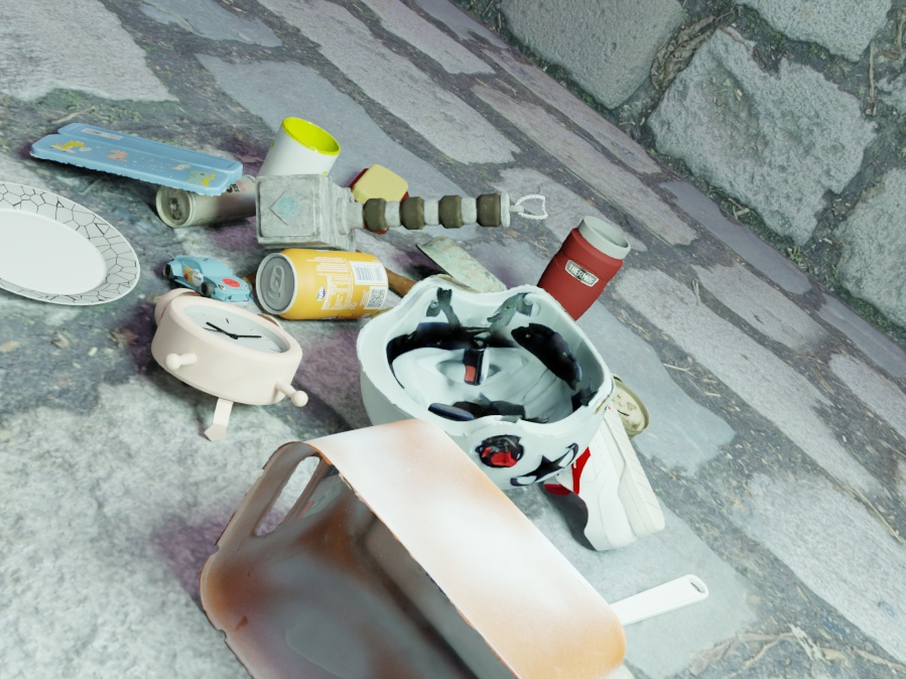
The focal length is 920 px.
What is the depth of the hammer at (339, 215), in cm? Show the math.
Edges: (256, 204), (546, 217)
True span parallel to the image plane ≈ 33.8 cm
Span in the image = √((546 - 256)² + (217 - 204)²) = 290 px
Depth = focal length × true span / span in the image = 920 × 33.8 / 290 = 107.2 cm
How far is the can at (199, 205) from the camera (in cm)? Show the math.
Edges: (155, 209), (255, 196)
True span parallel to the image plane ≈ 12.0 cm
Span in the image = √((255 - 155)² + (209 - 196)²) = 101 px
Depth = focal length × true span / span in the image = 920 × 12.0 / 101 = 109.3 cm
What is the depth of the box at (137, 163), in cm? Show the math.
Edges: (44, 136), (241, 179)
True span parallel to the image plane ≈ 22.8 cm
Span in the image = √((241 - 44)² + (179 - 136)²) = 202 px
Depth = focal length × true span / span in the image = 920 × 22.8 / 202 = 103.8 cm
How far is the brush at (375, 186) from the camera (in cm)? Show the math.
Edges: (350, 188), (407, 185)
True span parallel to the image plane ≈ 8.7 cm
Span in the image = √((407 - 350)² + (188 - 185)²) = 57 px
Depth = focal length × true span / span in the image = 920 × 8.7 / 57 = 140.4 cm
